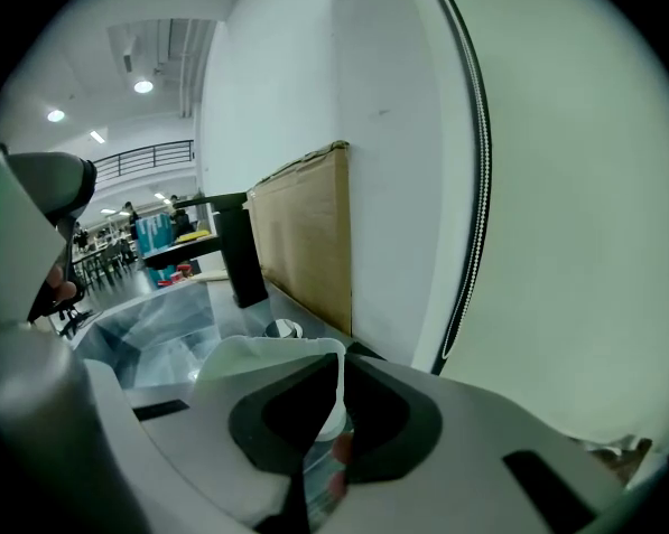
Please report the distance between the lens and the faucet @ column 240, row 258. Report lengths in mm.
About 240 mm
What is the distance between the camera and point column 242, row 236 (mm)?
About 234 mm
What distance is point column 481, row 256 from the camera at (mm)?
About 237 mm
how far away is point column 415, row 309 from the camera in this shot
Report lengths in mm.
About 147 mm
